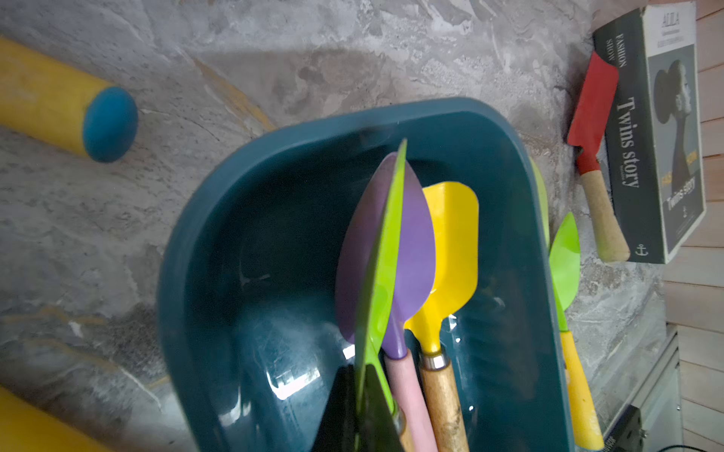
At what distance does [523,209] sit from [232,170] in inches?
5.41

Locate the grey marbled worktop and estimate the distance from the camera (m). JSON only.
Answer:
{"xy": [98, 242], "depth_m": 0.103}

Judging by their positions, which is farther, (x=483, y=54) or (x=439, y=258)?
(x=483, y=54)

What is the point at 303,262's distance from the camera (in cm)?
13.7

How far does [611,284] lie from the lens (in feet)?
1.101

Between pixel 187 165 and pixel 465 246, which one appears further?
pixel 465 246

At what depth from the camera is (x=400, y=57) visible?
16.8cm

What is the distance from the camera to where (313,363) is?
0.466 feet

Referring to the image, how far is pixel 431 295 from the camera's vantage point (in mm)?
164

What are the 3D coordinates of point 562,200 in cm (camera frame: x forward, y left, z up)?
(27.2, -22.2, 3.1)

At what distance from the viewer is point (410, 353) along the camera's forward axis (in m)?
0.158

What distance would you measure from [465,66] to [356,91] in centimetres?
10.4

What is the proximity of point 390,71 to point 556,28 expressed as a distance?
0.223 metres

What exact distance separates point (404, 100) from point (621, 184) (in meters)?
0.333

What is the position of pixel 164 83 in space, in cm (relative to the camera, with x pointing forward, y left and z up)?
(11.1, 8.4, 6.1)

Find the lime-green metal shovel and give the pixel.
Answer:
[385,249]

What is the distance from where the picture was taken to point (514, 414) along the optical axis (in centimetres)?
17.7

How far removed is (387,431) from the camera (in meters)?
0.062

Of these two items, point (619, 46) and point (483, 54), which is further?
point (619, 46)
